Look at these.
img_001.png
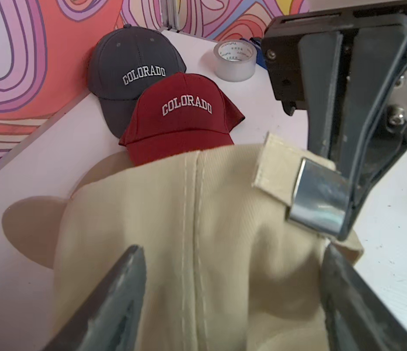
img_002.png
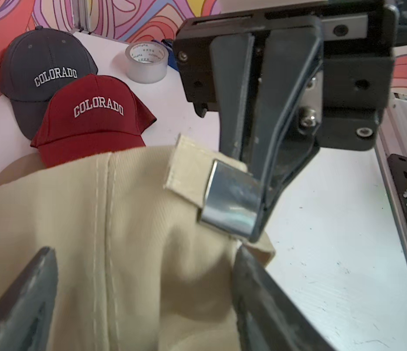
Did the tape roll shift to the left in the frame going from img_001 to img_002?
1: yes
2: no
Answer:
1
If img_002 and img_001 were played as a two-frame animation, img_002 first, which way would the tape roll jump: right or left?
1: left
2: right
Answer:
2
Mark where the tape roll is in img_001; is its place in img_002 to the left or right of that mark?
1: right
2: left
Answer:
2
